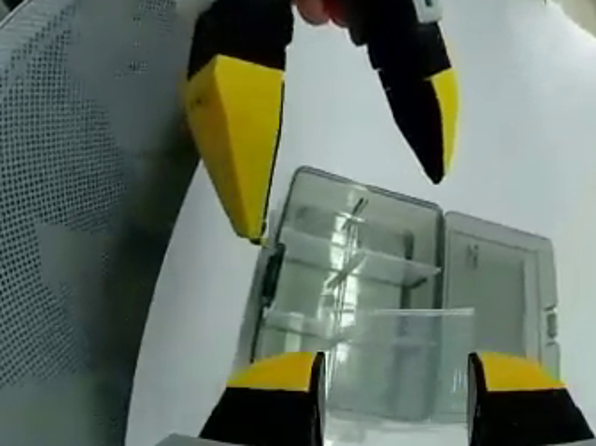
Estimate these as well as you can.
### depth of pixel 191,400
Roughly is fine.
About 23 cm

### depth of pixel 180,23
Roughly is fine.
About 27 cm

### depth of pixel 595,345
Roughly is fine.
About 29 cm

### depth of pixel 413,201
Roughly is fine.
About 27 cm

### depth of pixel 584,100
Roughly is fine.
About 46 cm

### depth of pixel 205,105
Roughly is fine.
About 9 cm

